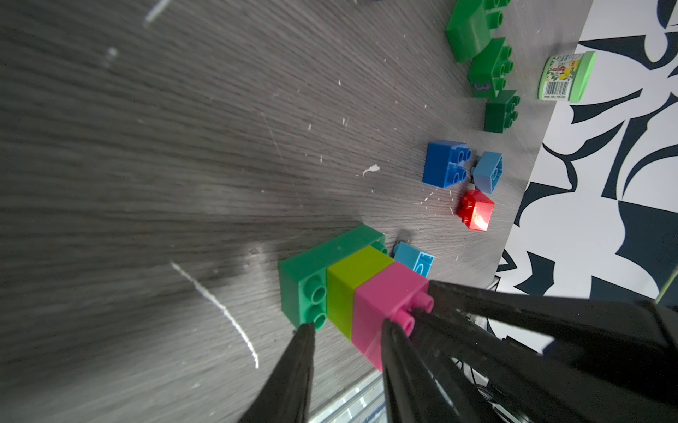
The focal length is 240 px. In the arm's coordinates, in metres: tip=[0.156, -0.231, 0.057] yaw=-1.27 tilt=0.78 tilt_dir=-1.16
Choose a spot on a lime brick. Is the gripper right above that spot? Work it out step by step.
Lime brick: pixel (358, 268)
Where the gripper would land: (307, 301)
Gap right in the picture: about 0.024 m
Gap up in the picture: about 0.011 m
Picture right, in the arm's axes = (cos(yaw), sin(yaw)) = (cos(-1.27), sin(-1.27)) = (0.296, -0.955)
Picture up, in the arm's axes = (-sin(yaw), cos(yaw)) = (0.955, 0.296)
Move = gap right * picture right + gap up * picture up = 0.024 * (0.296, -0.955) + 0.011 * (0.955, 0.296) = (0.018, -0.020) m
New position = tip + move = (0.156, -0.231) + (0.018, -0.020) = (0.174, -0.251) m
Length of the move = sqrt(0.018^2 + (-0.020)^2) = 0.027 m
Lined up (within 0.02 m)? 0.027 >= 0.02, so no
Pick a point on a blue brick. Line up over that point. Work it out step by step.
Blue brick: pixel (448, 154)
Where the gripper would land: (307, 301)
Gap right in the picture: about 0.133 m
Gap up in the picture: about 0.046 m
Picture right, in the arm's axes = (cos(yaw), sin(yaw)) = (cos(-1.27), sin(-1.27)) = (0.296, -0.955)
Picture up, in the arm's axes = (-sin(yaw), cos(yaw)) = (0.955, 0.296)
Move = gap right * picture right + gap up * picture up = 0.133 * (0.296, -0.955) + 0.046 * (0.955, 0.296) = (0.083, -0.113) m
New position = tip + move = (0.156, -0.231) + (0.083, -0.113) = (0.239, -0.344) m
Length of the move = sqrt(0.083^2 + (-0.113)^2) = 0.140 m
Lined up to begin with (within 0.02 m)? 0.140 >= 0.02, so no
